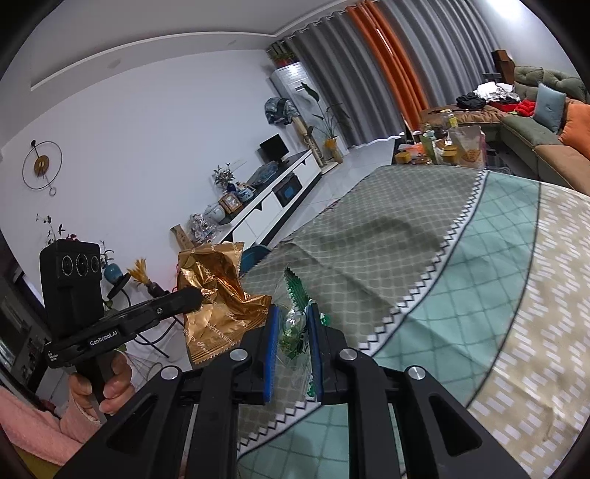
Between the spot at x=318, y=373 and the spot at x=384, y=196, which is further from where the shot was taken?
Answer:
spot at x=384, y=196
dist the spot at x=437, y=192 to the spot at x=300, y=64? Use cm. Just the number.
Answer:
361.9
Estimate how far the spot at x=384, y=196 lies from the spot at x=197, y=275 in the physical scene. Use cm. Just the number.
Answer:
26.8
